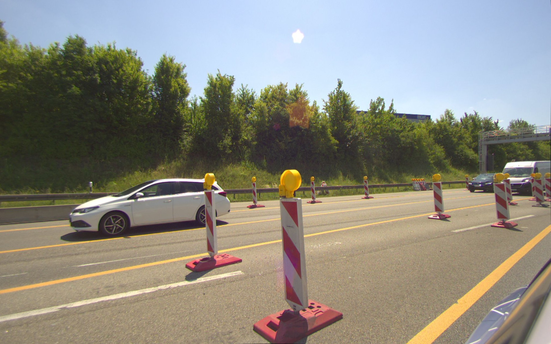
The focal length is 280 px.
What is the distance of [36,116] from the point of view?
20.2 meters

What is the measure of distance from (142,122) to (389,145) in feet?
98.4

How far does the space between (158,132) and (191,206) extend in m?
18.1

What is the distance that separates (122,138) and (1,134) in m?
7.33

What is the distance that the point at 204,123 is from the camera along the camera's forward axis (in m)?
25.8

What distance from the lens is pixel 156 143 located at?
24585 mm

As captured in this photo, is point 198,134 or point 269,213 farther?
point 198,134

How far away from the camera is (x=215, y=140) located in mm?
26029

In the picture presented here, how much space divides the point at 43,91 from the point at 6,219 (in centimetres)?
1367

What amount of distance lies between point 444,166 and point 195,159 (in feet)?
124

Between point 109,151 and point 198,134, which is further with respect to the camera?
point 198,134

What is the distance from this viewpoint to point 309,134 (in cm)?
3063

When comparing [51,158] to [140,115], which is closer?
[51,158]

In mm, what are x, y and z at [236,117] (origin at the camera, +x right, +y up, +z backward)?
(-3655, 5012, -28996)

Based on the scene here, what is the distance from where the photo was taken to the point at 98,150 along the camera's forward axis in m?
21.2

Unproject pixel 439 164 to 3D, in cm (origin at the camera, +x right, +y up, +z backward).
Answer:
(2580, 56, -4372)

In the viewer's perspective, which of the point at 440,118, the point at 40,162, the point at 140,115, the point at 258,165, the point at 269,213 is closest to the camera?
the point at 269,213

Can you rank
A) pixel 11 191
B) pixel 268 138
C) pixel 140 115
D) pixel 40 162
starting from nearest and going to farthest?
pixel 11 191
pixel 40 162
pixel 140 115
pixel 268 138

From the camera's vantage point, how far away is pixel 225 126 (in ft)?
93.5

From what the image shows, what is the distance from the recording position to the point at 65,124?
66.0 feet

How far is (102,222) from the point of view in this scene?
741 centimetres

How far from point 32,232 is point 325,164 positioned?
2681 centimetres

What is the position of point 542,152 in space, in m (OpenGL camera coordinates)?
(61.47, 3.53, -64.61)
